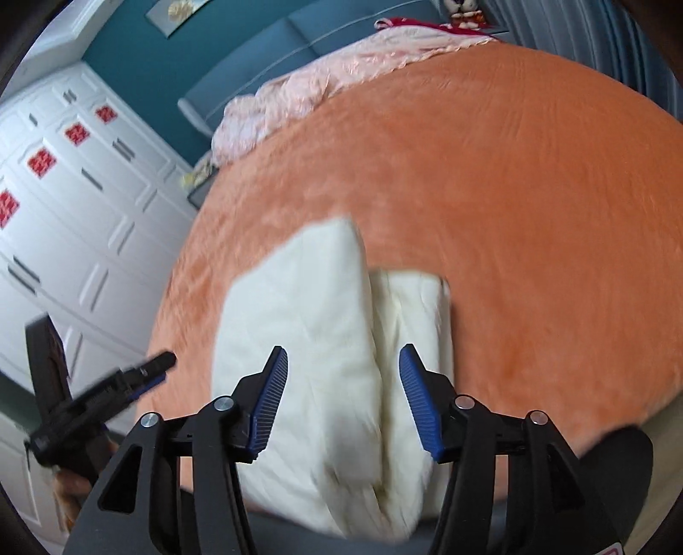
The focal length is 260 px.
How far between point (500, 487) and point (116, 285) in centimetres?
165.3

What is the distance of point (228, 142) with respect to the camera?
1269 millimetres

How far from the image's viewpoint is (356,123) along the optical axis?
2.290 feet

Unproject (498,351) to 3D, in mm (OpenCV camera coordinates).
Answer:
(144, 59, 215)

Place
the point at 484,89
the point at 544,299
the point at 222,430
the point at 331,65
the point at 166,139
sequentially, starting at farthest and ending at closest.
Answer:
the point at 166,139 → the point at 331,65 → the point at 484,89 → the point at 544,299 → the point at 222,430

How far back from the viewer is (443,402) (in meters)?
0.079

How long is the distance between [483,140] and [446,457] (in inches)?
20.08

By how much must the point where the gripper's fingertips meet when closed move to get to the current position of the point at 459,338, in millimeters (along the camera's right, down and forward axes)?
(112, 13, 114)

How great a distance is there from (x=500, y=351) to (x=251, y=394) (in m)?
0.221

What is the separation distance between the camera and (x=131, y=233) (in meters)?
1.225

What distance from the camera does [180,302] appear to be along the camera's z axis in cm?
64.6

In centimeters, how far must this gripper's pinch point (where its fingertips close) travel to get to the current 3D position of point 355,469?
8.8

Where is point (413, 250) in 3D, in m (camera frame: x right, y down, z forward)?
(0.088, -0.049, 0.333)

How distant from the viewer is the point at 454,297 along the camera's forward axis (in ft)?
0.884

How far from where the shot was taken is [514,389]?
18.9 centimetres

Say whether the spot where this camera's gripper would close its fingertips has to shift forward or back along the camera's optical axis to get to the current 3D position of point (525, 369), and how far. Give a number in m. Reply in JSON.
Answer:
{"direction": "forward", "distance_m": 0.063}

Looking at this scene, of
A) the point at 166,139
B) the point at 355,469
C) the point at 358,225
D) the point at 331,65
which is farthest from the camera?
the point at 166,139

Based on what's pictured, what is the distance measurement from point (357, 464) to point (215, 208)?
3.481 ft

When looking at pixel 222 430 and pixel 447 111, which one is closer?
pixel 222 430

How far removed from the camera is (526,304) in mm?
222

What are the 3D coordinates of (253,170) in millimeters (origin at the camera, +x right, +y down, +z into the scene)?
(-370, -480, 964)

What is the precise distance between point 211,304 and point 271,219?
248 millimetres

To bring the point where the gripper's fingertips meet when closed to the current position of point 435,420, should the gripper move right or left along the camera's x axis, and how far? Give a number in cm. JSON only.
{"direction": "right", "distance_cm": 2.7}

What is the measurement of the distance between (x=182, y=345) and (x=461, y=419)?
61.5 cm

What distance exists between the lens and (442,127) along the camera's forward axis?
18.56 inches

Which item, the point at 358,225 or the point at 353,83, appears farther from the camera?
the point at 353,83

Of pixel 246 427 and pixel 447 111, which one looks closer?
pixel 246 427
